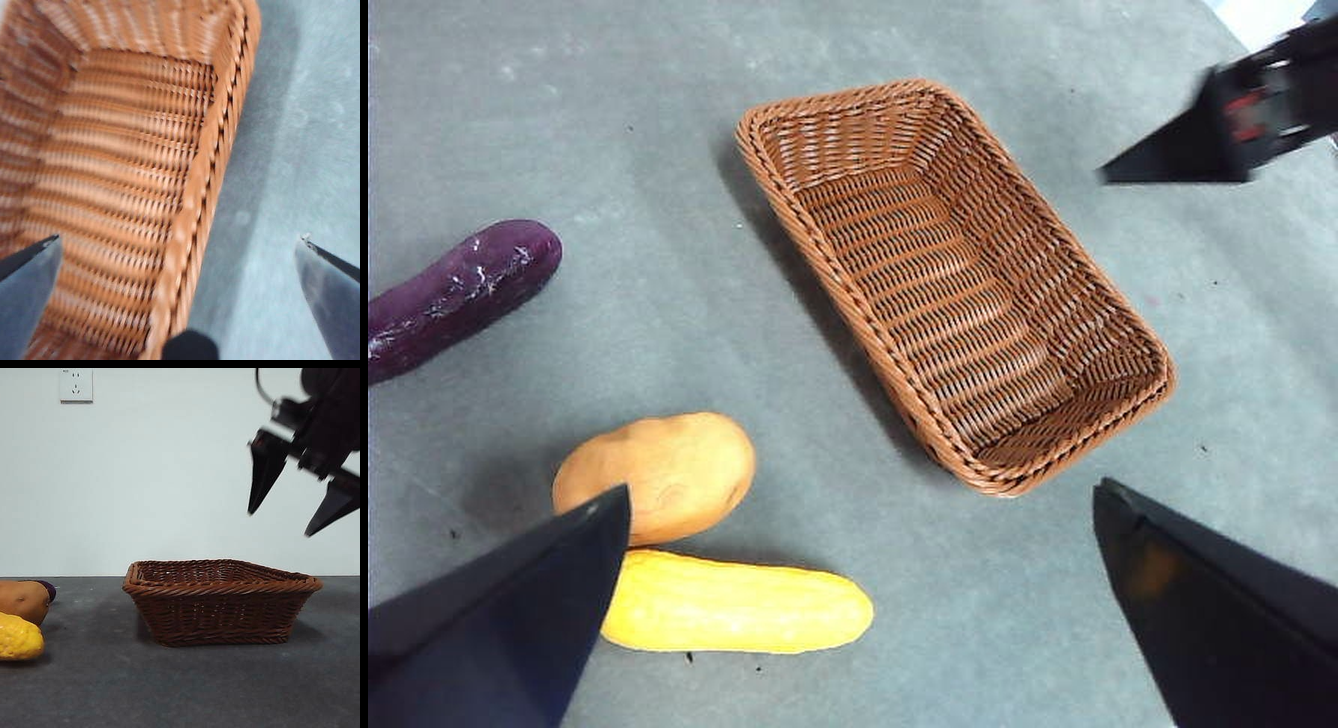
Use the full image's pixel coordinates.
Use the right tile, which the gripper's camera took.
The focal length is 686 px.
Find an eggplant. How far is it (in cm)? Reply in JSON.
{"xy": [458, 297], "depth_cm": 35.1}
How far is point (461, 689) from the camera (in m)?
0.083
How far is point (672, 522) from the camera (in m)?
0.315
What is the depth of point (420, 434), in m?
0.344
